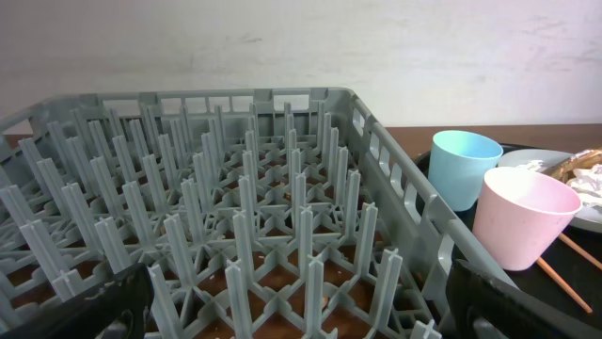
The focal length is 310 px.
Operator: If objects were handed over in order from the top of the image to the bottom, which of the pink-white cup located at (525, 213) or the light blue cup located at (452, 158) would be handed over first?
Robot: the light blue cup
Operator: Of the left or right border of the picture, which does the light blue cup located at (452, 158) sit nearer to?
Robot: right
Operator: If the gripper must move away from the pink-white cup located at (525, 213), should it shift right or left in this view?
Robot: left
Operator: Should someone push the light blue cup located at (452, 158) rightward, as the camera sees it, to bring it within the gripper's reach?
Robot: no
